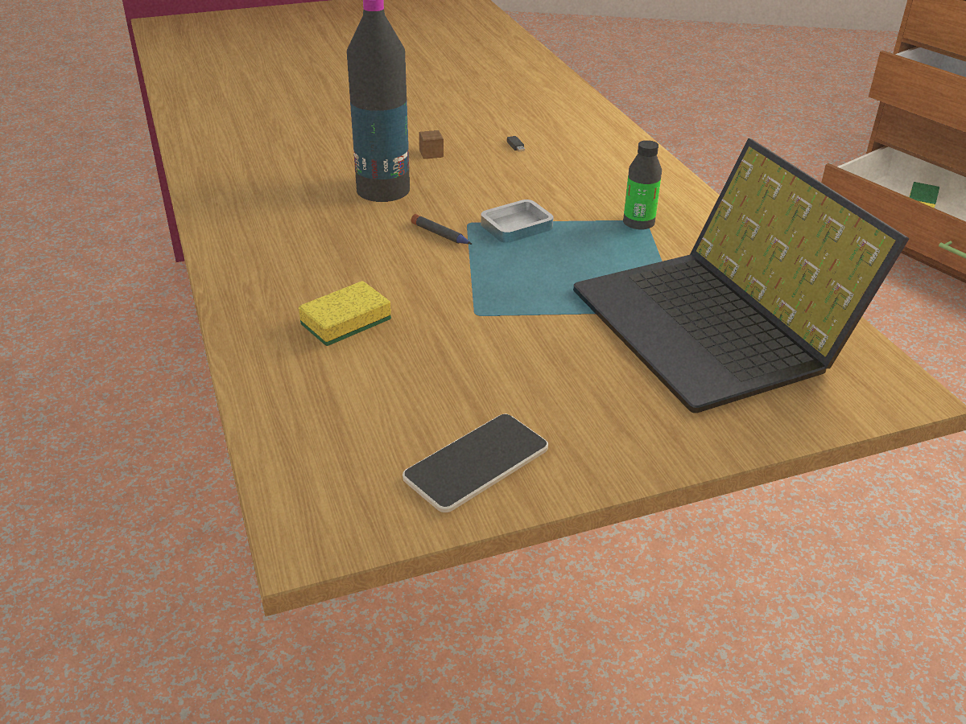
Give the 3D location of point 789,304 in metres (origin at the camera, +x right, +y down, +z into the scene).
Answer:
(0.400, -0.075, 1.279)

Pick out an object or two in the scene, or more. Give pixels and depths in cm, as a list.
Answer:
- plug (515, 143): 174.2 cm
- phone (474, 462): 108.2 cm

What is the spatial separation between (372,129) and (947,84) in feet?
5.25

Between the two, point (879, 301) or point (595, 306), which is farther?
point (879, 301)

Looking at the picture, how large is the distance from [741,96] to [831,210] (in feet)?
8.63

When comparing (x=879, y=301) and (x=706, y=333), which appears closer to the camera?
(x=706, y=333)

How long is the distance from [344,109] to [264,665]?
102.8 cm

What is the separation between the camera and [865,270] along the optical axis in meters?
1.19

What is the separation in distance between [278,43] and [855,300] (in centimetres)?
147.4

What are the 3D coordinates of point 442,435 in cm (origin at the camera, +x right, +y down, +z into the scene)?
(-4.7, 8.5, 113.0)

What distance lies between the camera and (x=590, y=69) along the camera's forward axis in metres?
3.89

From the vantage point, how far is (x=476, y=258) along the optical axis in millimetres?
1444

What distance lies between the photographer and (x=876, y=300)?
2.58 metres

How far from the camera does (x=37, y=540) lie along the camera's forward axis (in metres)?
1.87

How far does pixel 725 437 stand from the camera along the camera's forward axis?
113.4cm

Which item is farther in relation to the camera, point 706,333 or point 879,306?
point 879,306

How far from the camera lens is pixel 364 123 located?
150.6 cm

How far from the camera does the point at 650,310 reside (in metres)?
1.32
